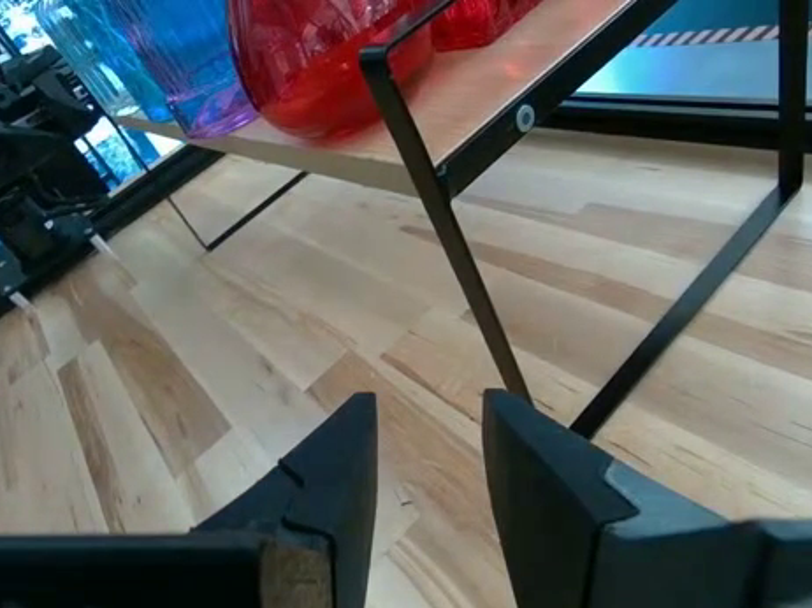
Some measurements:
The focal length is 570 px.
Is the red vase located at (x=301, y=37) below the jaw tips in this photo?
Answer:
no
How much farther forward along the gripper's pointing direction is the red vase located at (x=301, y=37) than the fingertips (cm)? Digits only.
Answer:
10.9
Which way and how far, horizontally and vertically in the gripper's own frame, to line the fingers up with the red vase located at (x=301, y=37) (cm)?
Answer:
3.6 to the left; 7.7 up
